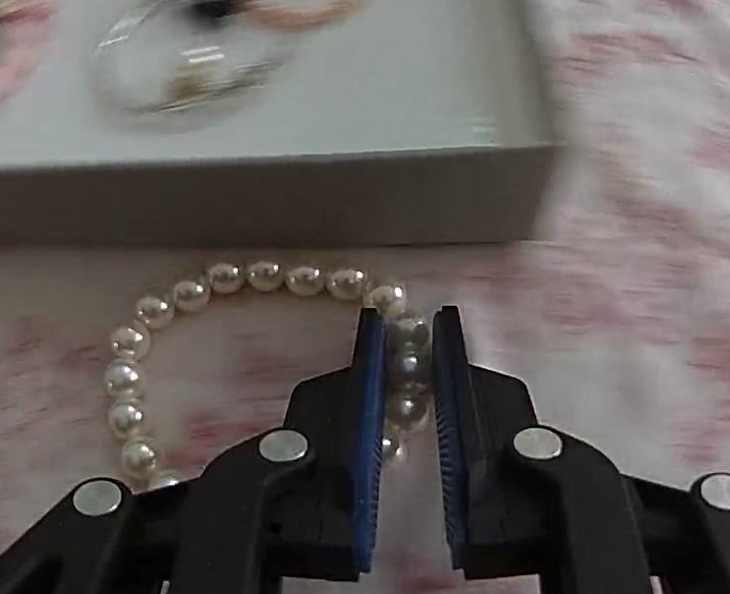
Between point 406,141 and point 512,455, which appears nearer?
point 512,455

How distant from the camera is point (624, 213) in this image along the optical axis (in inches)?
5.70

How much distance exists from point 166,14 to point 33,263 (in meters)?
0.103

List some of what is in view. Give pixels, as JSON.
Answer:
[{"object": "pearl bracelet", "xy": [254, 344]}]

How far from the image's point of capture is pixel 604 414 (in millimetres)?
121

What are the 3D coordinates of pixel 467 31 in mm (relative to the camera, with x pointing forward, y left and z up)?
(178, -32, 84)

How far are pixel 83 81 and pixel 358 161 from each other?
11.9cm

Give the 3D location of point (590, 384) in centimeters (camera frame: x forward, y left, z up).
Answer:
(12.5, -4.8, -2.0)

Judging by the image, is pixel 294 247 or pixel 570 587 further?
pixel 294 247

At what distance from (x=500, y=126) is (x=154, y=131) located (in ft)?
0.323

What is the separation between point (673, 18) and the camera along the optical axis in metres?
0.184

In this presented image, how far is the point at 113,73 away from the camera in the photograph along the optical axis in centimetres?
17.7

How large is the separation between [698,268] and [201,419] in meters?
0.122

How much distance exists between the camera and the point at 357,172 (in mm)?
118

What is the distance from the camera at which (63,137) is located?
0.540 ft

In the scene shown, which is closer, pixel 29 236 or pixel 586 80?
pixel 29 236

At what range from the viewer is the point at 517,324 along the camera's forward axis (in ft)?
0.435

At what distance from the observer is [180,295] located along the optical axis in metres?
0.138
